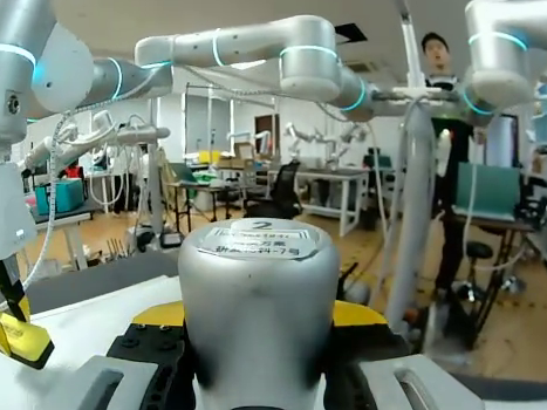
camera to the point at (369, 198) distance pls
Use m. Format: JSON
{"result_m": 3.902}
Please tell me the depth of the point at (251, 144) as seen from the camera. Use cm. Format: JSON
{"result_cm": 413.2}
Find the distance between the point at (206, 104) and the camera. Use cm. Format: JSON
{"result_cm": 469.4}
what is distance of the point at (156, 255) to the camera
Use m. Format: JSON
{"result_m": 0.568}
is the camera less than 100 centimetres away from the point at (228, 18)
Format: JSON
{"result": false}
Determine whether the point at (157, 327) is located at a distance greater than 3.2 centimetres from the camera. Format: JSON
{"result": true}
